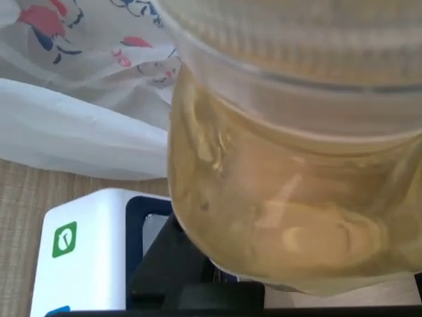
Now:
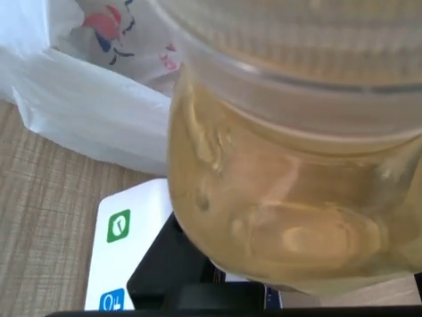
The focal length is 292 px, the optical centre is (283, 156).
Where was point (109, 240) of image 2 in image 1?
[54, 255]
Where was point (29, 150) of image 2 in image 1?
out of view
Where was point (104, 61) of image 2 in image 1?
[47, 60]
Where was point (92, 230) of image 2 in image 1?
[36, 245]
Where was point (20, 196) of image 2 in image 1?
out of view
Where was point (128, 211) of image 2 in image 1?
[74, 223]
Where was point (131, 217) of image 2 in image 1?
[78, 230]
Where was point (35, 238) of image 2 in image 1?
out of view
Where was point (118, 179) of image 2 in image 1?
[67, 188]
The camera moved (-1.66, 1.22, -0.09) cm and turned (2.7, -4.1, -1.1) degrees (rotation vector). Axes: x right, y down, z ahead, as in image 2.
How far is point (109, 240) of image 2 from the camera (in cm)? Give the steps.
Same point in image 1: (54, 255)
Lens distortion: small
Without the rotation = (54, 255) rotated by (-2.7, 4.1, 1.1) degrees = (81, 261)
Disparity in x = 81 - 109 = -28 px
Pixels from centre = 81 - 283 = -202 px
Depth = (focal length * move right - pixels from centre * move ahead) / disparity = (292 * (-1.66) - (-202) * (-0.09)) / (-28) = (-484.72 - 18.18) / (-28) = -502.9 / (-28) = 18.0 cm
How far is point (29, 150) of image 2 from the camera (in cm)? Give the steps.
Same point in image 1: out of view, so can't triangulate
Depth: about 17.4 cm
